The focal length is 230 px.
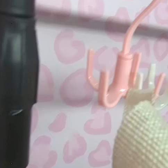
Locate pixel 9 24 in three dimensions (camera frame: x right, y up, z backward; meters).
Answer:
(-0.039, 0.030, -0.133)

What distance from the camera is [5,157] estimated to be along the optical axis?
155mm

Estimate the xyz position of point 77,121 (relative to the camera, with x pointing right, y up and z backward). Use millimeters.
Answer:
(-8, -68, -469)

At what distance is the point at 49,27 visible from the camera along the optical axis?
396mm

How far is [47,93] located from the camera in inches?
16.86

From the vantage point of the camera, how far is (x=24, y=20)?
0.136 meters

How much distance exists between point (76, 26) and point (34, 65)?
28.3 centimetres

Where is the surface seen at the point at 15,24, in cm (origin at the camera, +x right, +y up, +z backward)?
(-3.6, 3.0, -13.4)

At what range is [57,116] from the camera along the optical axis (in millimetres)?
448

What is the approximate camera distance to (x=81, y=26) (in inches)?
16.43

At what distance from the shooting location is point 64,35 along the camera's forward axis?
0.410 meters

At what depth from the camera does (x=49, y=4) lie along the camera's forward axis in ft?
1.263

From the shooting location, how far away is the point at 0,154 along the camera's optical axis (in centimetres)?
15.4
